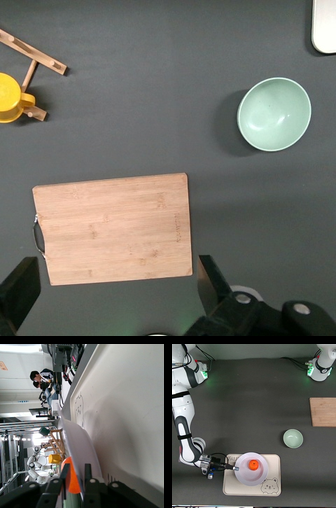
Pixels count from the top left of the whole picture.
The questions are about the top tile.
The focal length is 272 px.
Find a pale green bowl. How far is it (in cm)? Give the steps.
Location: (274, 114)
Edges: (249, 89), (299, 139)
Apparent size = sqrt((299 - 249)^2 + (139 - 89)^2) = 71 px
Physical size: about 13.2 cm
Distance = focal length * physical size / apparent size = 272 * 13.2 / 71 = 50.6 cm
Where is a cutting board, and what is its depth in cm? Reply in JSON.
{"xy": [112, 227], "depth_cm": 59.6}
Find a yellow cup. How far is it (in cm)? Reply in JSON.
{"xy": [0, 97], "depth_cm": 45.2}
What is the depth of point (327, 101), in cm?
54.5
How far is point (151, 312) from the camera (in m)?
0.652
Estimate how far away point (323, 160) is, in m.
0.570
